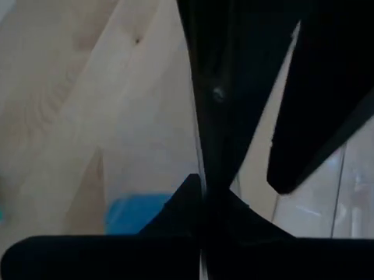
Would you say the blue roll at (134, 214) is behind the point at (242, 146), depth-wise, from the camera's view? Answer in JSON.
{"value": true}

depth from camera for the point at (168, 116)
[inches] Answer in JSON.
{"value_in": 10.9}

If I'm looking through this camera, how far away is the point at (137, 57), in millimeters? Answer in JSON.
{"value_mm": 282}

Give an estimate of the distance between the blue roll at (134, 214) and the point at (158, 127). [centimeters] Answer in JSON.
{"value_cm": 9.2}

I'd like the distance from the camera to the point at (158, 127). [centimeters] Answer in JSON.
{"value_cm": 26.7}

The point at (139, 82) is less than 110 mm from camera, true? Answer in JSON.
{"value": false}

